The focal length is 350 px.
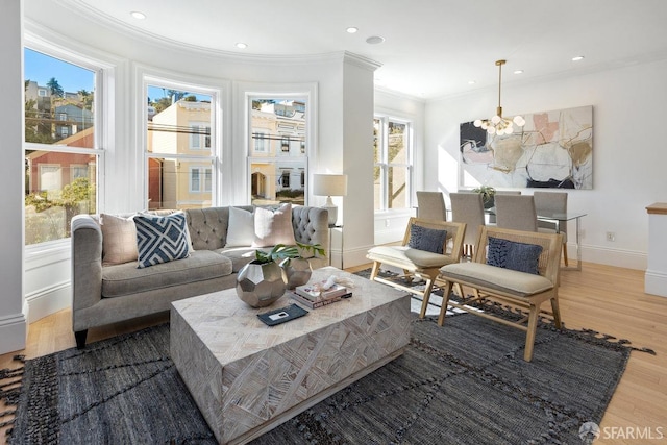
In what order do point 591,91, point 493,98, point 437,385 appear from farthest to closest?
point 493,98 > point 591,91 > point 437,385

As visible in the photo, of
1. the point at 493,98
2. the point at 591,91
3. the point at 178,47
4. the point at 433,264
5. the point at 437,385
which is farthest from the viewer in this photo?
the point at 493,98

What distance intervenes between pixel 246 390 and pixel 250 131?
12.4 feet

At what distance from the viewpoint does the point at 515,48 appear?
13.8 feet

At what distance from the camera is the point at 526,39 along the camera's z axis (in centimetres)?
393

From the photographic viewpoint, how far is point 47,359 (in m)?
2.24

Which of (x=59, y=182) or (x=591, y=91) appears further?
(x=591, y=91)

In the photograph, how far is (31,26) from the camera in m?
2.81

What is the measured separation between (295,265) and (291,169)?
279 cm

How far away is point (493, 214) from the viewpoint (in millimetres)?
4590

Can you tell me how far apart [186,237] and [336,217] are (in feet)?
6.25

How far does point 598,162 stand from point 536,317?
3.79 metres

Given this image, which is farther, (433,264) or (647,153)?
(647,153)

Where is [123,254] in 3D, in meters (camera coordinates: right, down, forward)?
(-1.73, 0.27, 2.86)

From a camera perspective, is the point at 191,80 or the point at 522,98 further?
the point at 522,98

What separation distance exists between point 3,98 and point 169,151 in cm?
182

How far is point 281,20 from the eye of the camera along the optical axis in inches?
138

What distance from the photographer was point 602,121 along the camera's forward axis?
4.81 meters

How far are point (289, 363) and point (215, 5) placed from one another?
3.22 m

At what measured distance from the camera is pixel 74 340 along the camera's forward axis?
2.52m

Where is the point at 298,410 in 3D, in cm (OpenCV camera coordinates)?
(-17, 93, 172)

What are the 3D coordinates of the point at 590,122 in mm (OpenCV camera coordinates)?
(3608, -1405, 4875)

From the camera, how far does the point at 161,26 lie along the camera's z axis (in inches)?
143
